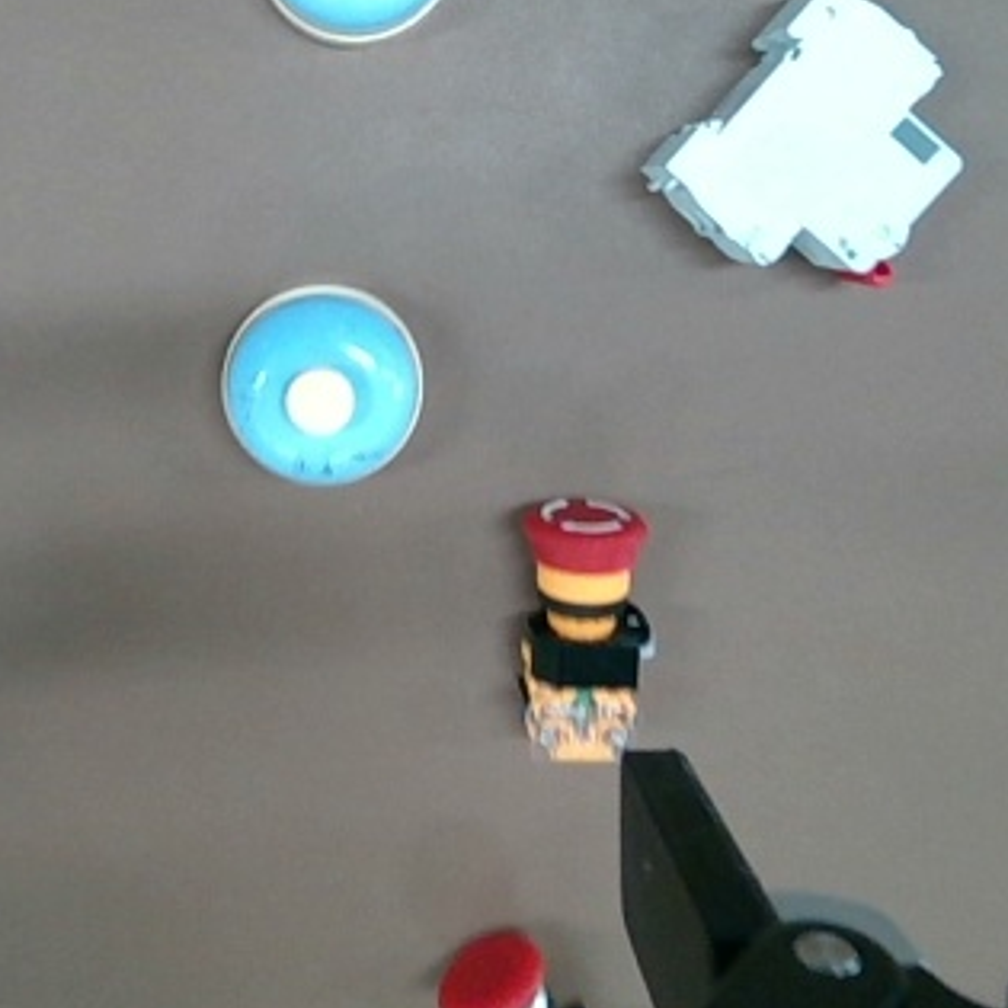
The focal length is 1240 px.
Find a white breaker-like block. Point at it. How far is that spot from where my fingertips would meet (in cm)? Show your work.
Where the fingertips would meet: pixel (255, 776), depth ≈ 16.4 cm
White breaker-like block: pixel (817, 161), depth ≈ 35.9 cm
Forward = object depth − fingertip depth = 35.9 − 16.4 = 19.5 cm
Right of the fingertips ≈ 15.1 cm
Down from the fingertips ≈ -10.7 cm
Total distance = √(forward² + right² + down²) = √(19.5² + 15.1² + (-10.7)²) = 26.9 cm
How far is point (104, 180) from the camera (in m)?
0.399
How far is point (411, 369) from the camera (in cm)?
38.3
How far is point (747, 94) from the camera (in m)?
0.367
